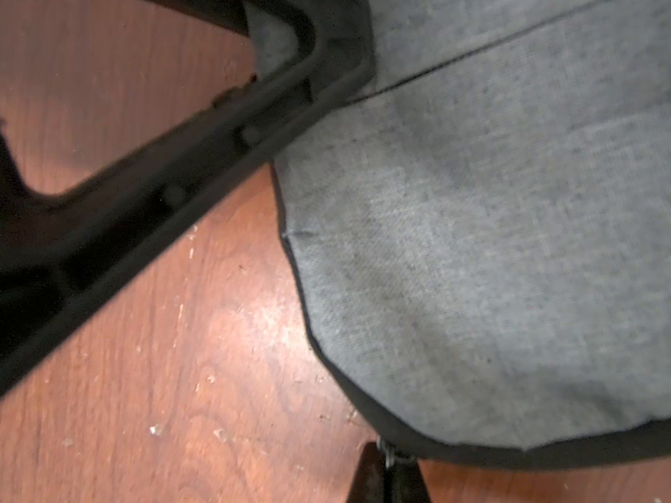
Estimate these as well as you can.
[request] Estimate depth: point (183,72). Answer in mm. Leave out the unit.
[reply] 121
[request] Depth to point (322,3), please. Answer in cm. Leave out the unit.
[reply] 7.5
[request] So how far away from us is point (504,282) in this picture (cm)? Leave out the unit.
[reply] 7.8
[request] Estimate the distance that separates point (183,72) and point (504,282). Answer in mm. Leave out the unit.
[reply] 109
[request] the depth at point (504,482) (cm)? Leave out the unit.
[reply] 9.6
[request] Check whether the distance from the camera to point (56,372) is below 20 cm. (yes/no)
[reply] Yes
